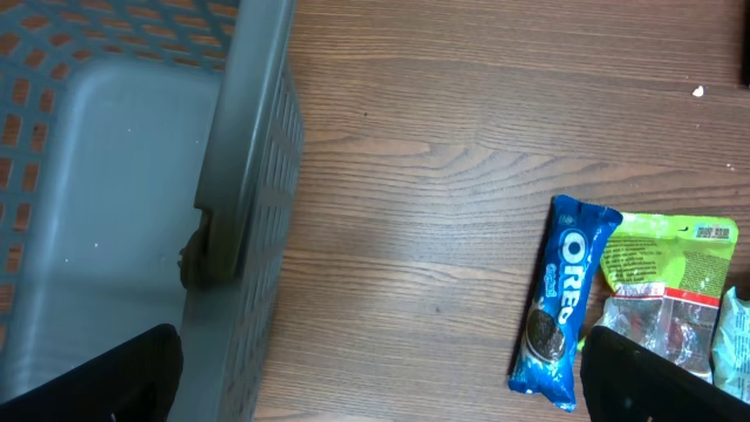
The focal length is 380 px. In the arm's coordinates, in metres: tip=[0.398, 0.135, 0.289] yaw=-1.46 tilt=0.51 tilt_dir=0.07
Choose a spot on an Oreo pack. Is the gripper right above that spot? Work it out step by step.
Oreo pack: pixel (584, 222)
Where the gripper would land: (369, 260)
Gap right in the image ≈ 0.206 m
Gap up in the image ≈ 0.040 m
Image right, in the arm's axes = (cos(yaw), sin(yaw)) = (cos(-1.46), sin(-1.46)) = (0.111, -0.994)
Image up, in the arm's axes = (-sin(yaw), cos(yaw)) = (0.994, 0.111)
Move = gap right * image right + gap up * image up = 0.206 * (0.111, -0.994) + 0.040 * (0.994, 0.111) = (0.063, -0.200) m
Goal = tip + move = (0.398, 0.135) + (0.063, -0.200) = (0.461, -0.065) m
Distance to move = sqrt(0.063^2 + (-0.200)^2) = 0.210 m
Lined up (within 0.02 m)? 0.210 >= 0.02, so no
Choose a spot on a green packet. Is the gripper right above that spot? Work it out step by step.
Green packet: pixel (668, 252)
Where the gripper would land: (369, 260)
Gap right in the image ≈ 0.290 m
Gap up in the image ≈ 0.011 m
Image right, in the arm's axes = (cos(yaw), sin(yaw)) = (cos(-1.46), sin(-1.46)) = (0.111, -0.994)
Image up, in the arm's axes = (-sin(yaw), cos(yaw)) = (0.994, 0.111)
Move = gap right * image right + gap up * image up = 0.290 * (0.111, -0.994) + 0.011 * (0.994, 0.111) = (0.043, -0.287) m
Goal = tip + move = (0.398, 0.135) + (0.043, -0.287) = (0.441, -0.152) m
Distance to move = sqrt(0.043^2 + (-0.287)^2) = 0.290 m
Lined up (within 0.02 m)? 0.290 >= 0.02, so no
